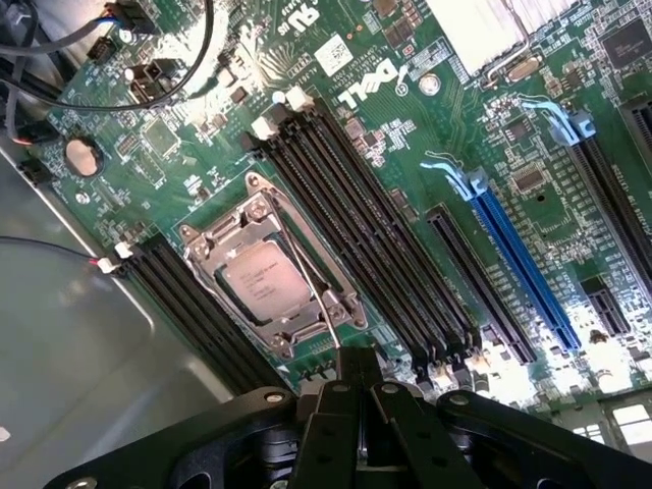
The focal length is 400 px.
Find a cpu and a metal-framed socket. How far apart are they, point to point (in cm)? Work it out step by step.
Cpu: pixel (267, 281), depth ≈ 21.9 cm
Metal-framed socket: pixel (209, 246), depth ≈ 22.4 cm
Difference in the image plane ≈ 3.8 cm
Depth difference = 22.4 - 21.9 = 0.5 cm
Distance = √(difference in the image plane² + depth difference²) = √(3.8² + 0.5²) = 3.8 cm
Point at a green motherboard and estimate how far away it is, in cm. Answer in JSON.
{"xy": [409, 131], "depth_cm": 17.3}
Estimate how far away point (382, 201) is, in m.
0.186
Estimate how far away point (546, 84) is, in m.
0.152
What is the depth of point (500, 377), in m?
0.214
